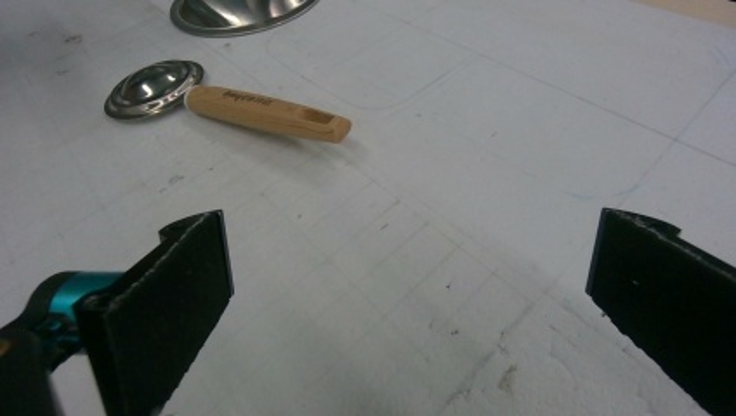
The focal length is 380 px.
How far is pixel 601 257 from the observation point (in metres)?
0.08

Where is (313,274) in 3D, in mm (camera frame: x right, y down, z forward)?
(-25, 31, 172)

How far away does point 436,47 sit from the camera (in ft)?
0.90

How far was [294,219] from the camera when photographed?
0.633 feet

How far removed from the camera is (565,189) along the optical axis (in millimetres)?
188

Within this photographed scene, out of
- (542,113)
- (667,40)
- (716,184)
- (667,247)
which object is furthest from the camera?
(667,40)

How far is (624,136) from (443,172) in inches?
4.03

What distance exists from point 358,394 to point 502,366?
55 millimetres

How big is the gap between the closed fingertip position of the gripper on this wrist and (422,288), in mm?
60

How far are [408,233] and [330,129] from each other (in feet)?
0.22

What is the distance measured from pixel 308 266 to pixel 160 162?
0.12 meters

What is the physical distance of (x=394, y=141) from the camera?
0.723 feet

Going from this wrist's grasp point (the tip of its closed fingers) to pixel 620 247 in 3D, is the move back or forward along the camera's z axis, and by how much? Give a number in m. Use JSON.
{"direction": "back", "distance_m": 0.035}

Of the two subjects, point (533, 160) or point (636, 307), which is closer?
point (636, 307)

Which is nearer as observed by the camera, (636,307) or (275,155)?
(636,307)

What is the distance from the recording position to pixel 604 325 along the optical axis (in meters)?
0.15

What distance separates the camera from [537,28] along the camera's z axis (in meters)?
0.28

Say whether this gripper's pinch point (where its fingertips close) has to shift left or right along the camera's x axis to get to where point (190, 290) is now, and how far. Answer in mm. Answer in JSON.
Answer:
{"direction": "left", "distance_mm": 43}

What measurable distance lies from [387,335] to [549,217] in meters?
0.10

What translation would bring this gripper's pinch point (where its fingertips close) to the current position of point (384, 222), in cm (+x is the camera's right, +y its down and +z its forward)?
(-0.1, 0.1, 7.4)

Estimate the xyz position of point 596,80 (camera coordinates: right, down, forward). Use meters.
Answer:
(0.144, -0.080, 0.236)

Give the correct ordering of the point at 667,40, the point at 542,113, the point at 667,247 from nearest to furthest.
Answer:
the point at 667,247 → the point at 542,113 → the point at 667,40

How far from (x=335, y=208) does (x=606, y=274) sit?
132 mm

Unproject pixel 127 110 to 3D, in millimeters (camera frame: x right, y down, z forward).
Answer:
(-163, -66, 254)

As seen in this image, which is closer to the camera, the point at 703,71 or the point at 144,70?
the point at 703,71

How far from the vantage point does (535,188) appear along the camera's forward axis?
190 millimetres

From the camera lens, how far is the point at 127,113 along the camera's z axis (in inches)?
9.98
